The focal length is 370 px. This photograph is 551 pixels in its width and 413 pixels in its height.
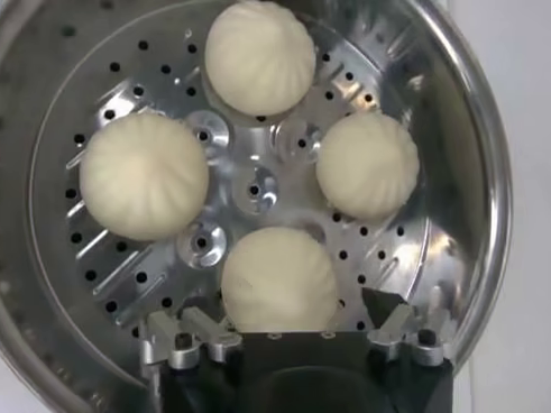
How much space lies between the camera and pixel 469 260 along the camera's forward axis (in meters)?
0.23

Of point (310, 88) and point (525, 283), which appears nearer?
point (310, 88)

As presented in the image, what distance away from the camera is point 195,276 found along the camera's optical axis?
0.24 m

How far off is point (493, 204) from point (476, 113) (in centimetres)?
5.8

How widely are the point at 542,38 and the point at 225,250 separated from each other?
40.0cm

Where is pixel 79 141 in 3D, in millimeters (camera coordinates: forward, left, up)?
(238, 126, 41)

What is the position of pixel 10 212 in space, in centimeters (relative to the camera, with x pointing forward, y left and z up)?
(19.9, 14.3, -0.3)

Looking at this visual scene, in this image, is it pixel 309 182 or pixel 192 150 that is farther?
pixel 309 182

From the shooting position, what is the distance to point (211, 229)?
24.5cm

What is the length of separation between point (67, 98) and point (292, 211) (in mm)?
162

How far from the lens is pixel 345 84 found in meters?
0.28

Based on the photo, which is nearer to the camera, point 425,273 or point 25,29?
point 25,29

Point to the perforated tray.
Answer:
[128, 275]

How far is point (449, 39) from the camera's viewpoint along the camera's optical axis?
9.22 inches

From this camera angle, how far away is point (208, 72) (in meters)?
0.24

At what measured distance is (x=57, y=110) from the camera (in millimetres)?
233

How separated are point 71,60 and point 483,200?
26.9 centimetres

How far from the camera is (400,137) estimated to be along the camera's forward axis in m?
0.24
